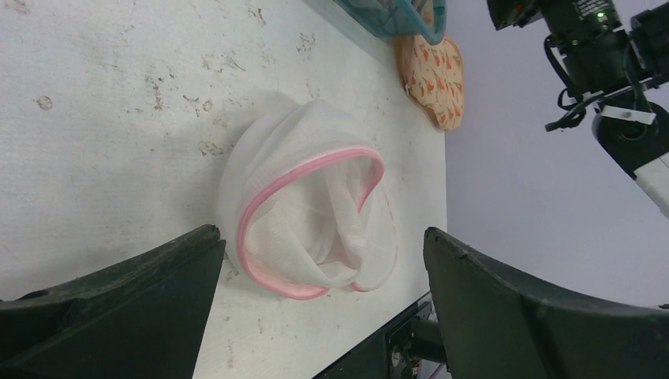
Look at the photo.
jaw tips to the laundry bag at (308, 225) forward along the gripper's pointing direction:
0.114 m
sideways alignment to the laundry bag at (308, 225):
0.021 m left
